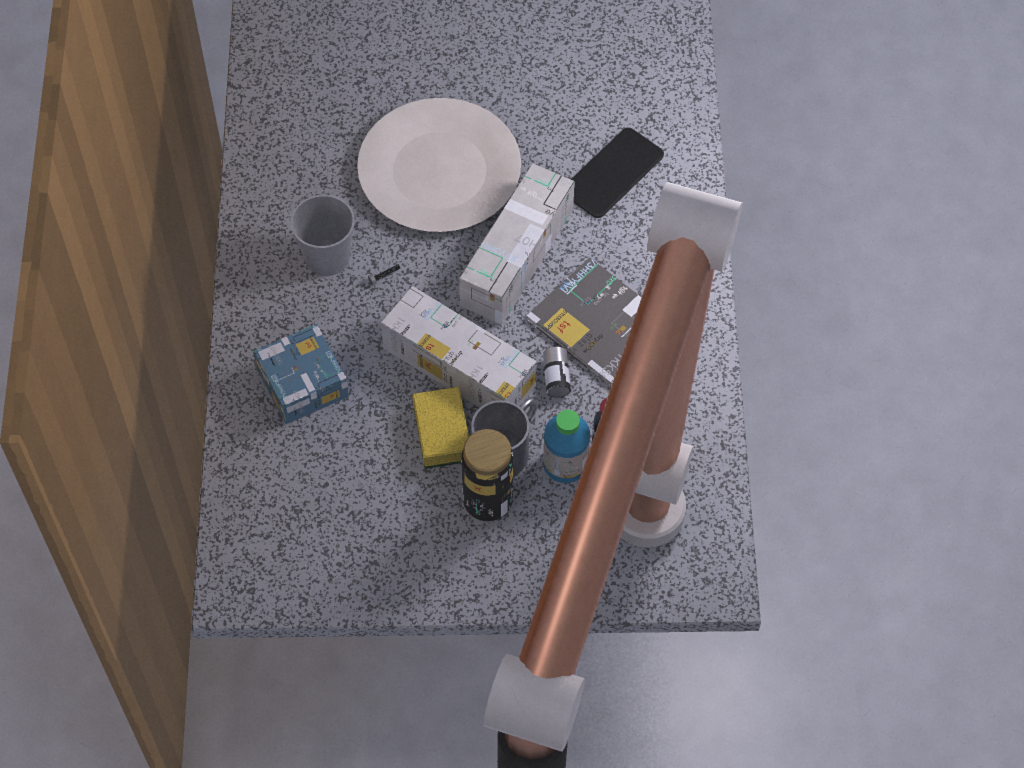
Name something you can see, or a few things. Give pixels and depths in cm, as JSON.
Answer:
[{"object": "box", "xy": [516, 244], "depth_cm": 279.6}, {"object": "phone", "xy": [614, 171], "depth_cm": 293.5}]

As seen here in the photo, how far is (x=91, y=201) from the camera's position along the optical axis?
2527mm

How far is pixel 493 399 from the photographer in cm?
270.4

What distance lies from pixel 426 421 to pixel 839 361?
1.116m

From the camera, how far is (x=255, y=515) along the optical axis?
2.673 m

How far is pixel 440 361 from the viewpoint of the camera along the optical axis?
8.909ft

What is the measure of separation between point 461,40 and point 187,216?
586 millimetres

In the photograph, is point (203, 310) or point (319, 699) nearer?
point (319, 699)

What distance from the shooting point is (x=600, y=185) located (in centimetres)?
292.3

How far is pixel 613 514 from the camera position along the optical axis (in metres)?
2.076

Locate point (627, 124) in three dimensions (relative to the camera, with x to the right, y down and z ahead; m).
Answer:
(0.169, -0.380, 2.987)

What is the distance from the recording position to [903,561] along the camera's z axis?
3390 millimetres

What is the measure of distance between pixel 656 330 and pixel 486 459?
0.496m

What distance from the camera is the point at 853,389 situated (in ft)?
11.647

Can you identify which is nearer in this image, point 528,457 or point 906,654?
point 528,457

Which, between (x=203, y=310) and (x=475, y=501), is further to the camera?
(x=203, y=310)

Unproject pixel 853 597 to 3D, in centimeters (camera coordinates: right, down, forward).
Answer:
(56.2, 35.2, 335.8)

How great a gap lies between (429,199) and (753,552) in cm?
70.0
